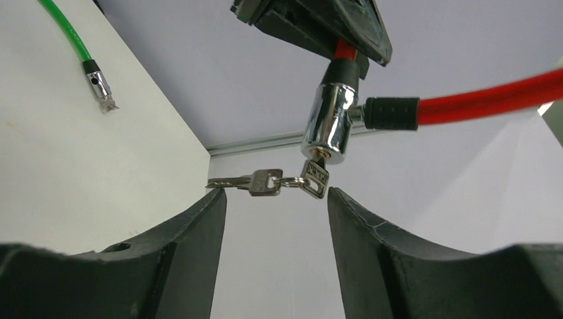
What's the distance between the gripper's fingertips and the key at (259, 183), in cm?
1.3
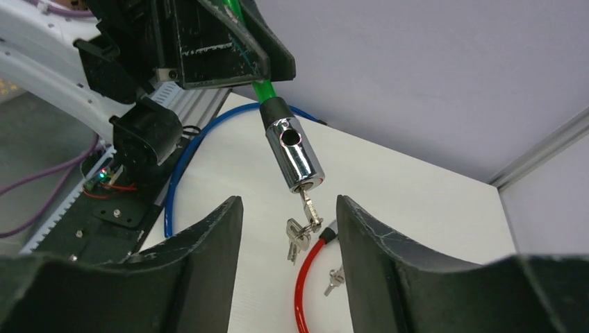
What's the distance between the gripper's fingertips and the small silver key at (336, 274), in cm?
38.2
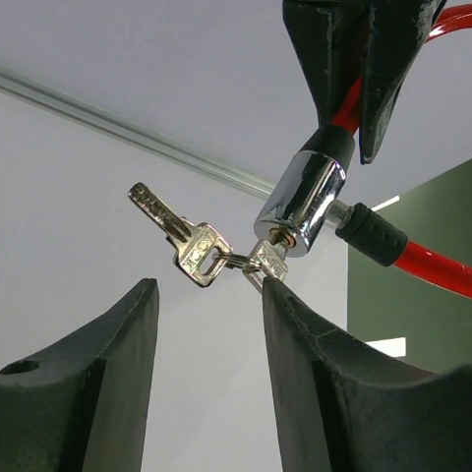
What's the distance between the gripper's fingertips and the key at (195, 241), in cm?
1.6
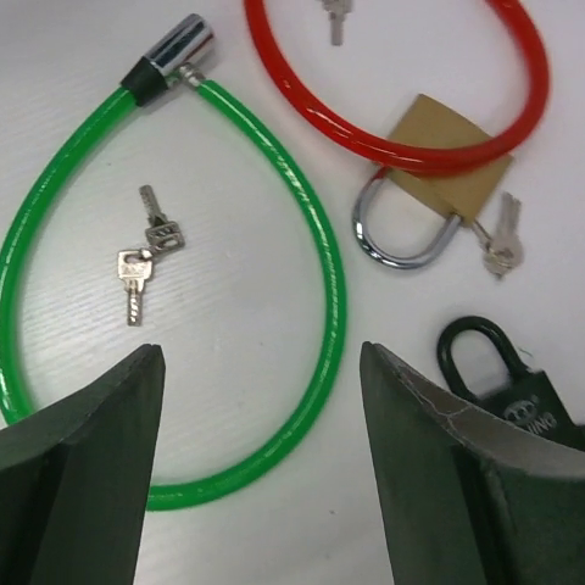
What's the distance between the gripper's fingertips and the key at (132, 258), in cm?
15.5
